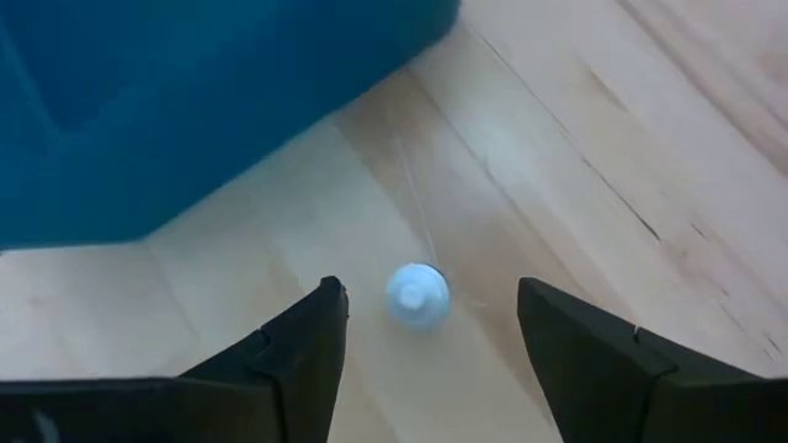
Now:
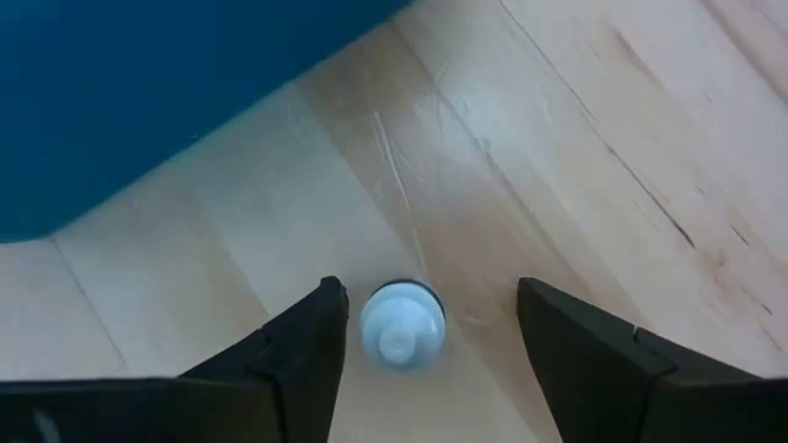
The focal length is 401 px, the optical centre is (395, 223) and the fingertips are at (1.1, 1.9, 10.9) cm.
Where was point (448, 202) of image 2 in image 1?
[457, 209]
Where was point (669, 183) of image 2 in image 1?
[635, 187]
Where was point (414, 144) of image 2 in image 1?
[427, 162]
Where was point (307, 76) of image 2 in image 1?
[342, 111]
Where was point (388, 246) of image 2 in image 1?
[407, 247]
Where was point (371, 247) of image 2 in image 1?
[393, 248]
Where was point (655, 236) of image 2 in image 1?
[628, 232]
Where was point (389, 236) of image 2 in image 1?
[408, 238]
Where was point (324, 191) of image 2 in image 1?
[356, 203]
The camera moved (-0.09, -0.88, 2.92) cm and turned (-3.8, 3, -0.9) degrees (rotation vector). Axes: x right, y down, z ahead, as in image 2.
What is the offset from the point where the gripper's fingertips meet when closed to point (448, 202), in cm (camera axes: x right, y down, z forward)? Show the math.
Match in image 1: (457, 209)
Lens distortion: small
Corrected for the turn = (457, 209) rotated by (3.8, -3, 0.9) degrees = (436, 183)
Shift in y = 183 - 202 = -19 px
Pixels from centre = 183 - 223 = -40 px
Depth = (focal length × move down - pixels from centre × move ahead) / shift = (401 × (-0.88) - (-40) × 2.92) / (-19) = (-352.88 - (-116.8)) / (-19) = -236.08 / (-19) = 12.4 cm
Right of the camera = (x - centre x) × depth / focal length = (448 - 395) × 12.4 / 401 = 1.6 cm
Down from the camera = (y - centre y) × depth / focal length = (202 - 223) × 12.4 / 401 = -0.6 cm
Offset = (right, down, depth) - fingertips = (1.6, -0.6, 12.4) - (1.1, 1.9, 10.9) = (0.5, -2.5, 1.5) cm
Between the fingers? no
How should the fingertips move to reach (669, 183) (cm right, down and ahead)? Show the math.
Match in image 1: (635, 187)
Lens distortion: small
Corrected for the turn = (635, 187) rotated by (3.8, -3, 0.9) degrees = (610, 165)
Shift in x = 610 - 669 = -59 px
Pixels from centre = 610 - 395 = 215 px
Depth = (focal length × move right - pixels from centre × move ahead) / shift = (401 × (-0.09) - 215 × 2.92) / (-59) = (-36.09 - 627.8) / (-59) = -663.89 / (-59) = 11.3 cm
Right of the camera = (x - centre x) × depth / focal length = (669 - 395) × 11.3 / 401 = 7.7 cm
Down from the camera = (y - centre y) × depth / focal length = (183 - 223) × 11.3 / 401 = -1.1 cm
Offset = (right, down, depth) - fingertips = (7.7, -1.1, 11.3) - (1.1, 1.9, 10.9) = (6.6, -3.0, 0.4) cm
Between the fingers? no
